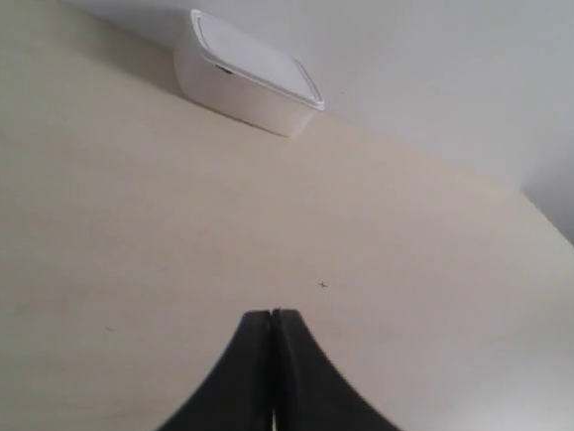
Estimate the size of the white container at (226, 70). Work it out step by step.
True span: about 18.9 cm
Edges: (177, 45), (314, 114)
Apparent span = sqrt((314 - 177)^2 + (114 - 45)^2) = 153 px
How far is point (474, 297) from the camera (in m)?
0.594
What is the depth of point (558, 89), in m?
0.850
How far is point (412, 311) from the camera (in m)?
0.501
